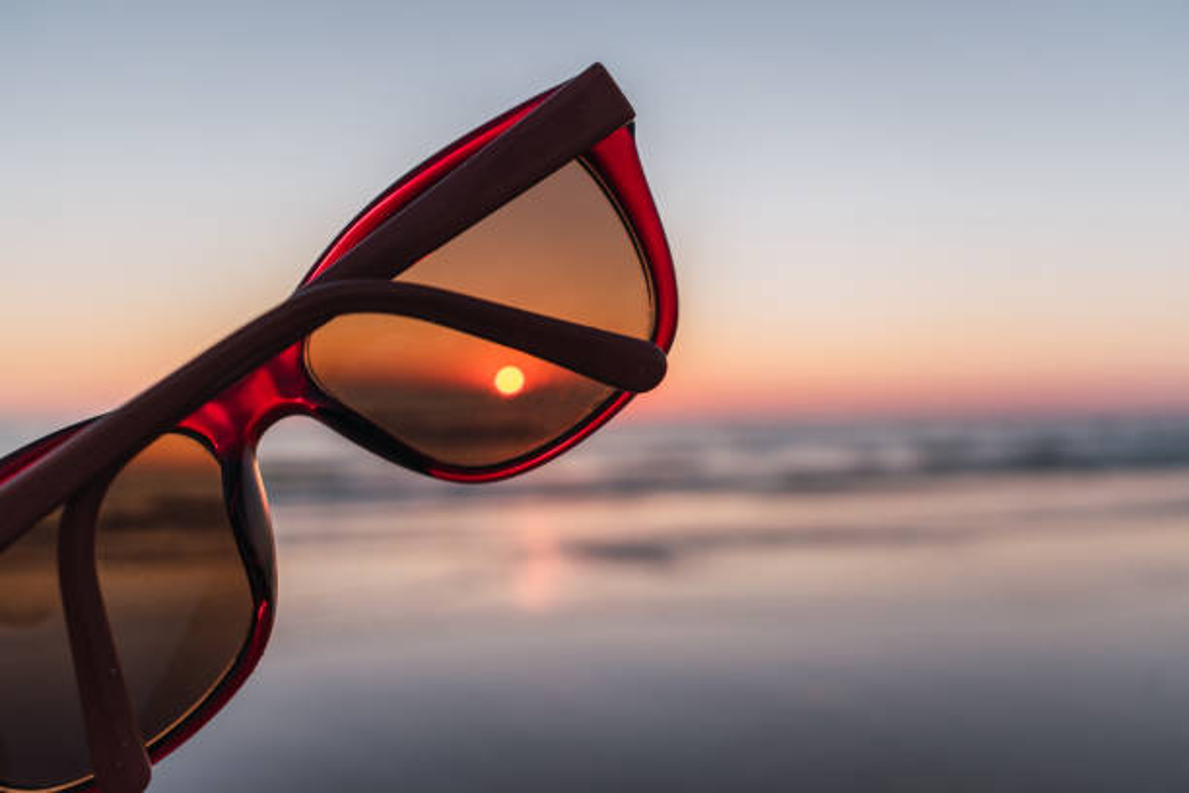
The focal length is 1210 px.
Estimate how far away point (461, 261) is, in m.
0.183
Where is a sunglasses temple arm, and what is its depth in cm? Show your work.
Location: (494, 177)
Edges: (319, 278), (618, 88)
Size in the image = √((618 − 319)² + (278 − 88)²) = 354 px
True size ≈ 4.9 cm
Depth = focal length × true size / size in the image = 1210 × 4.9 / 354 = 16.7 cm
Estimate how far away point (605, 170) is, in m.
0.186
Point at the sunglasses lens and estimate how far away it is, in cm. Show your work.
Location: (490, 376)
Edges: (373, 422), (626, 228)
Size in the image = √((626 − 373)² + (422 − 228)²) = 319 px
True size ≈ 5.2 cm
Depth = focal length × true size / size in the image = 1210 × 5.2 / 319 = 19.7 cm
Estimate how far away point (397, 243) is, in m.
0.161
